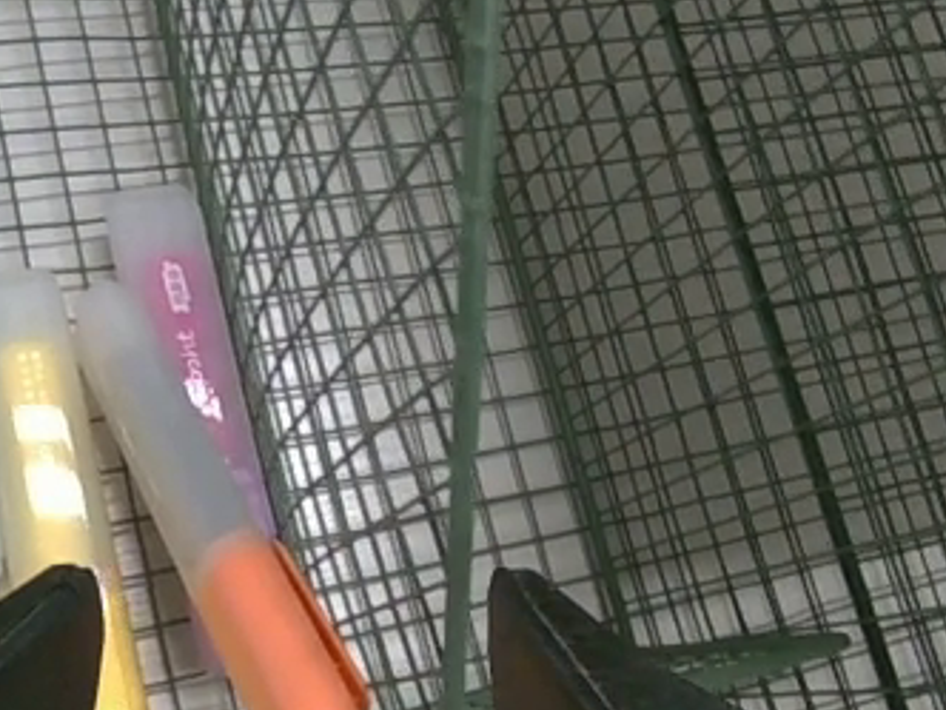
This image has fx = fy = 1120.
Judging by the camera view, is the yellow highlighter seen at (x=27, y=380) farther away than 2 in from the gripper's fingertips, straight-line?
Options: Yes | No
Yes
If the orange marker seen at (x=300, y=685) stays put, which way does the yellow highlighter seen at (x=27, y=380) go to reach it, right or left?
Options: left | right
right
Assuming the orange marker seen at (x=300, y=685) stays put, should the yellow highlighter seen at (x=27, y=380) be carried down or up in the picture to reach it?
Options: up | down
down
